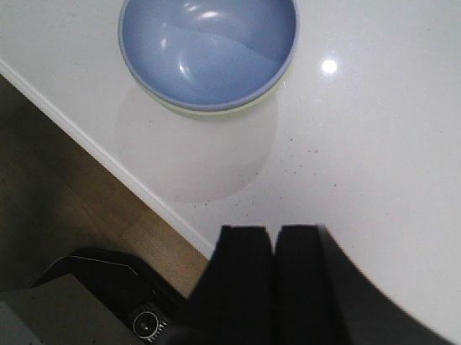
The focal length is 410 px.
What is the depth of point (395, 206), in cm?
33.8
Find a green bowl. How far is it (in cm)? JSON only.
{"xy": [243, 101], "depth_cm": 29.1}
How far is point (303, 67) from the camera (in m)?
0.381
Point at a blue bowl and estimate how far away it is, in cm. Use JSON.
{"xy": [208, 29], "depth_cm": 36.8}
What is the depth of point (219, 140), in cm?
35.4
